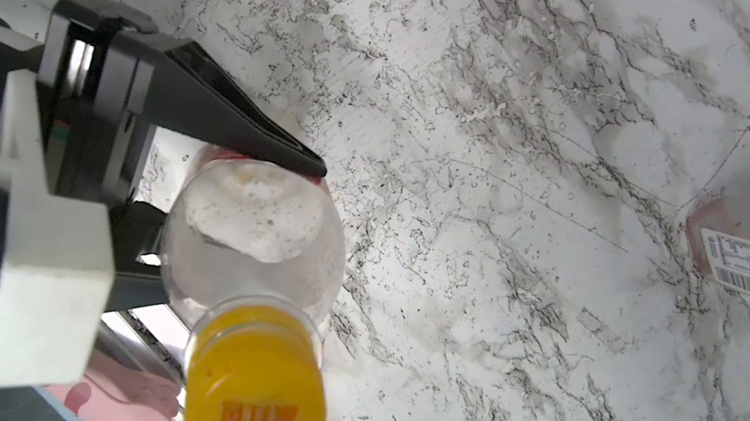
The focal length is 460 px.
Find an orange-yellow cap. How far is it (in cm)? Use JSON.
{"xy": [254, 395], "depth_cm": 9.9}
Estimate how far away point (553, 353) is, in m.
0.392
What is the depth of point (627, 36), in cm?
34.9
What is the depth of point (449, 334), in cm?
37.3
